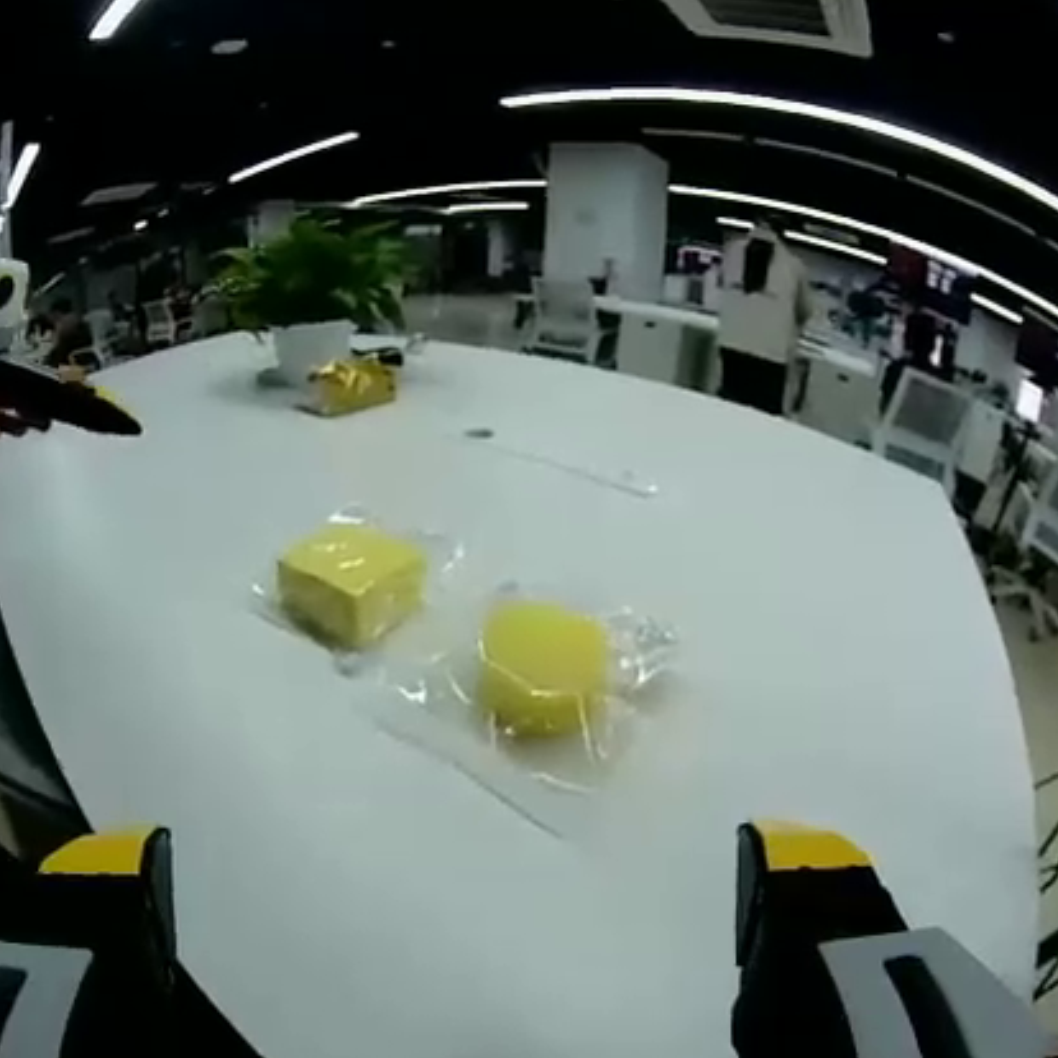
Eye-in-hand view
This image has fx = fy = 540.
To help a person at the camera spot the round yellow silicone block near (545,655), should I tell them it's right or left of the potted plant?
Answer: right
Would pulling the potted plant to the right bring it closer to the centre of the photo?
Answer: yes
If an ultrasonic sensor beside the lens pinged both, which echo would return first: the round yellow silicone block near (545,655) or the potted plant?
Answer: the round yellow silicone block
Assuming the squarish yellow silicone block near (353,578) and the potted plant were identical in real size, which would cover fewer pixels, the potted plant or the squarish yellow silicone block near (353,578)?
Answer: the potted plant
Making a two-panel strip of the squarish yellow silicone block near (353,578) and the round yellow silicone block near (545,655) arranged as they are in the photo, which panel goes on the right, the round yellow silicone block near (545,655) or the squarish yellow silicone block near (353,578)?
Answer: the round yellow silicone block
